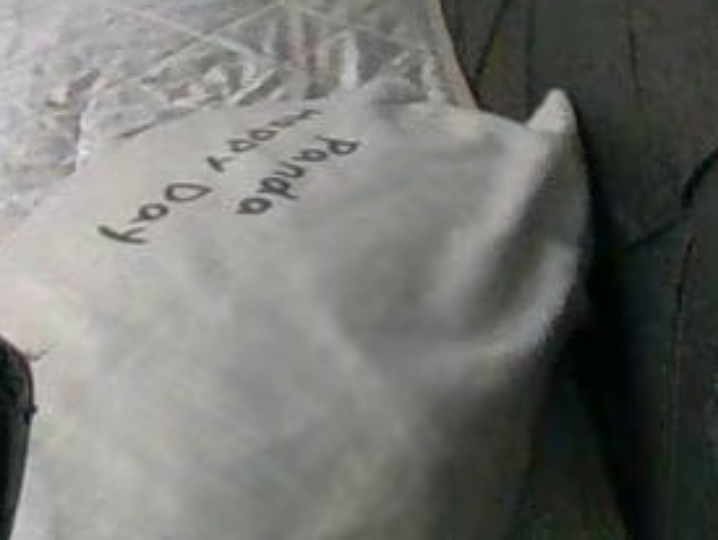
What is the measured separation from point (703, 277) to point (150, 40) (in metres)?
0.691

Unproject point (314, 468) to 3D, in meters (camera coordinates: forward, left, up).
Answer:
(0.371, 0.016, -0.070)

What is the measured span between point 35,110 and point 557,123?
0.498 m

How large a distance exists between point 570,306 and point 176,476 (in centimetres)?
23.2

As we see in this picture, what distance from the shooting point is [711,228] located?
0.401 meters

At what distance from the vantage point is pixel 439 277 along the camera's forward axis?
18.21 inches

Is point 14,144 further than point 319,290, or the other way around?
point 14,144

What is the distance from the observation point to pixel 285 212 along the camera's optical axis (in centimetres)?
46.5

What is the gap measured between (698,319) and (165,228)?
22.2 cm

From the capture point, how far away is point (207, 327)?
15.96 inches

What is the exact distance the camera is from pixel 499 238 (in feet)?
1.613

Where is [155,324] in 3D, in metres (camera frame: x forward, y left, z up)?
(0.407, 0.079, -0.021)

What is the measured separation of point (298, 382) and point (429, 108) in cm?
22.7

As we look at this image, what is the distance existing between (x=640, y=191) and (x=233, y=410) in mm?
217

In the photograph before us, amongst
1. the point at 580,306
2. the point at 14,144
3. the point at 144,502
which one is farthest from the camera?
the point at 14,144

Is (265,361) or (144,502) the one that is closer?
(144,502)

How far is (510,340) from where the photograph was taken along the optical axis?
46.2cm

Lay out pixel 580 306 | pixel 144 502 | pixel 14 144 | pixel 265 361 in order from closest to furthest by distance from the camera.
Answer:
pixel 144 502
pixel 265 361
pixel 580 306
pixel 14 144

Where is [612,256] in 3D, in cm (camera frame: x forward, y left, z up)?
(52.4, -12.2, 0.6)

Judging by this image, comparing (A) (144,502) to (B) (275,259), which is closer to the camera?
(A) (144,502)

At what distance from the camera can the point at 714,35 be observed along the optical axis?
1.276 ft

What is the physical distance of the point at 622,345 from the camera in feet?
1.693

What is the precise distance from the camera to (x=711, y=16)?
391 mm
